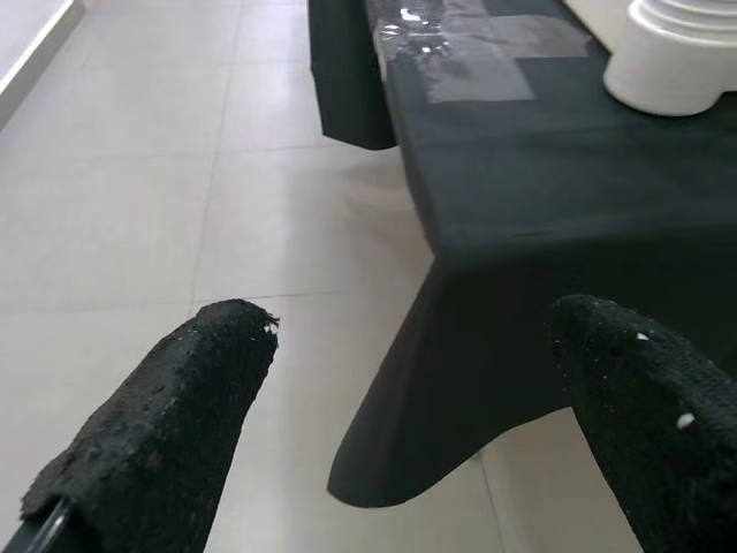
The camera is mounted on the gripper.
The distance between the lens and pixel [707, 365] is 0.068 m.
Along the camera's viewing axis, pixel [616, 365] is 0.076 m out.
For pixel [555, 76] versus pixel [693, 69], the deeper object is pixel [555, 76].
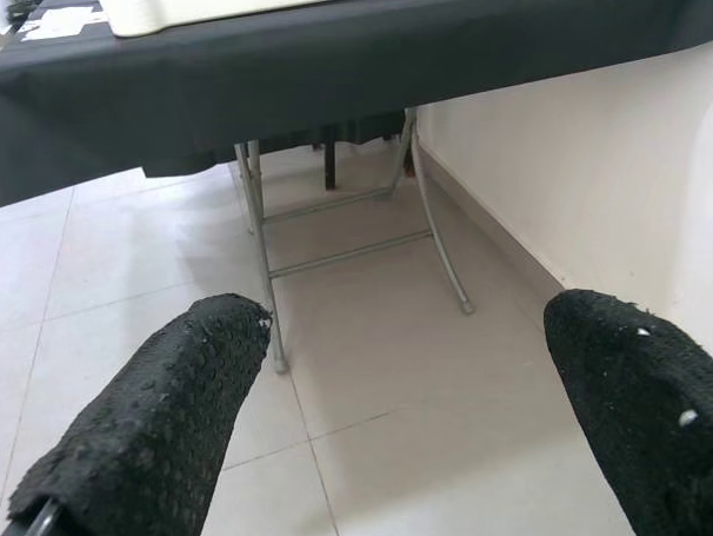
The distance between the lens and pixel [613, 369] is 0.077 m.
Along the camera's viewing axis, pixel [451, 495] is 0.893 m out.
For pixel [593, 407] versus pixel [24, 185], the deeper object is pixel [24, 185].
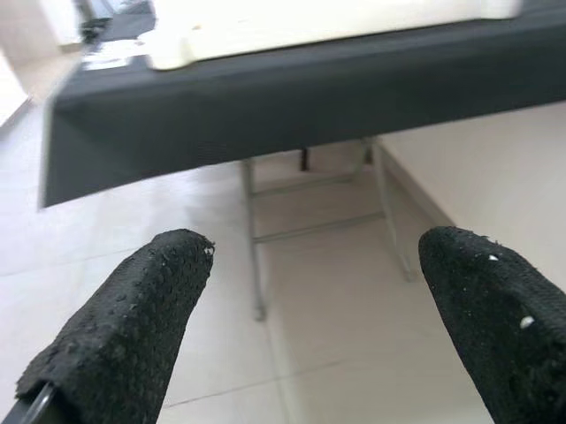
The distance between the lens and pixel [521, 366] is 0.062 m.
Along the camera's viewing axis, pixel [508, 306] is 0.066 m out.
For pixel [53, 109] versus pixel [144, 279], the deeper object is pixel [53, 109].
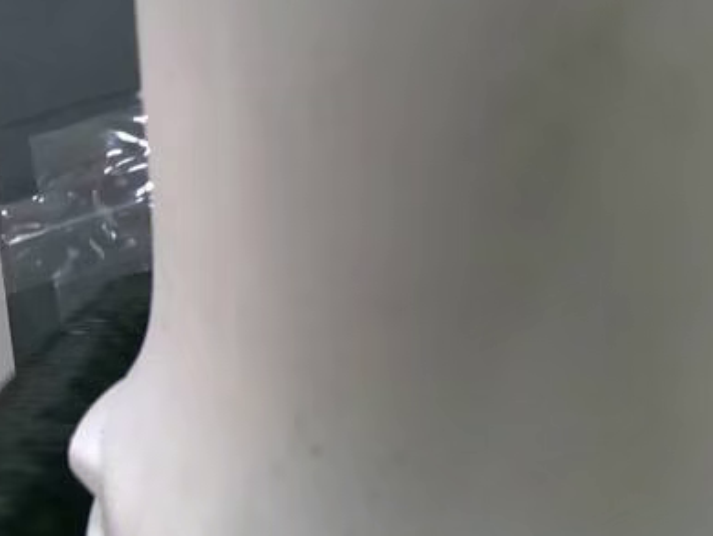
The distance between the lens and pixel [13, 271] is 0.265 m.
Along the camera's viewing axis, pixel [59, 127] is 0.337 m out.
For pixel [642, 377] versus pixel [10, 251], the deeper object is pixel [10, 251].
